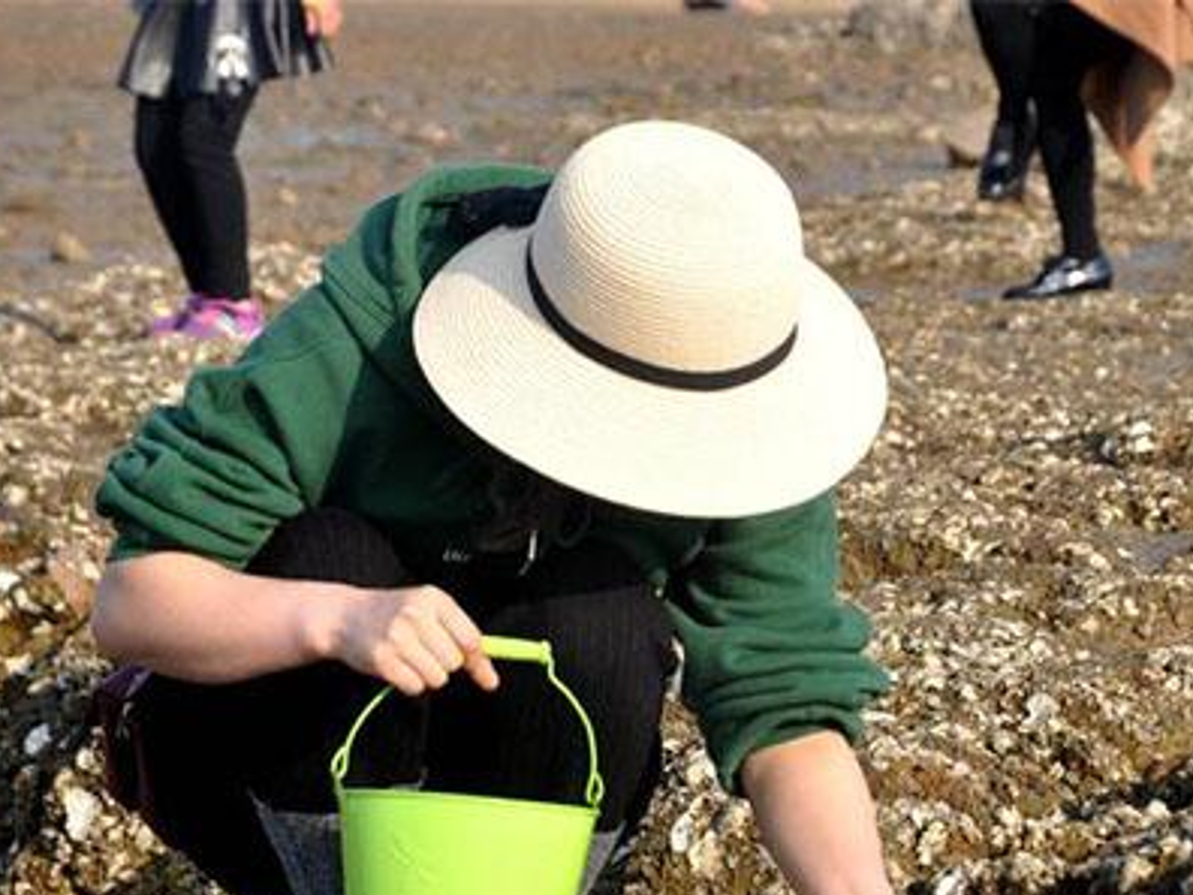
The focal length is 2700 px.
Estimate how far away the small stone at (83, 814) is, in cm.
410.5
